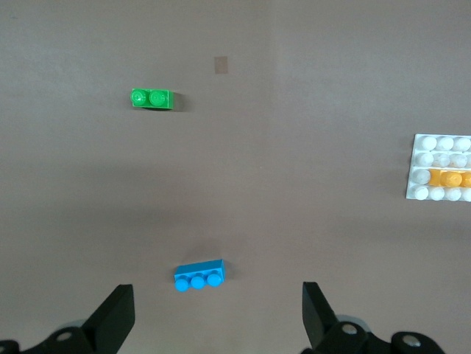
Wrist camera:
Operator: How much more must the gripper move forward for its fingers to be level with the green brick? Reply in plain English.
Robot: Roughly 33.0 centimeters ahead of the tips.
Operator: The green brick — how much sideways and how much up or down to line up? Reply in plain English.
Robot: 12.5 centimeters to the left and 17.0 centimeters up, then it's aligned.
